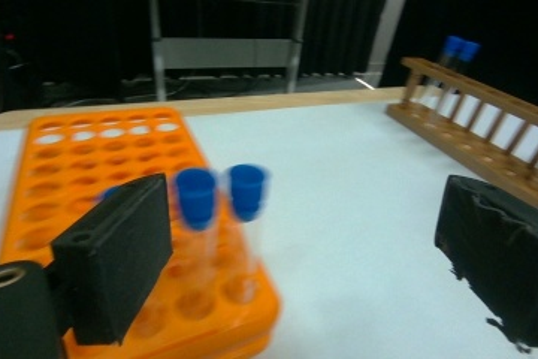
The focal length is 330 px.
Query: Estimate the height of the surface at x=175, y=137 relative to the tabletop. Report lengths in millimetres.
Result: Its height is 47 mm.
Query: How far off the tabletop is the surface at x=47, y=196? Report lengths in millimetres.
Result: It's 48 mm up.
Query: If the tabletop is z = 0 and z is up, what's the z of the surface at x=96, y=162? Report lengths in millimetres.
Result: It's 47 mm up.
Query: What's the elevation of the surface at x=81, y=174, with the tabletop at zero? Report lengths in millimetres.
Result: It's 47 mm up.
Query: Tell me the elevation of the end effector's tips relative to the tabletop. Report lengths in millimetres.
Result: The tips are 118 mm up.
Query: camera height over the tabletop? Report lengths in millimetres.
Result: The camera is at 189 mm.
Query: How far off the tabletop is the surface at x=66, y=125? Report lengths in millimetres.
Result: Its height is 47 mm.
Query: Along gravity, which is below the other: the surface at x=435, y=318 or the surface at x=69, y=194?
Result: It's the surface at x=435, y=318.
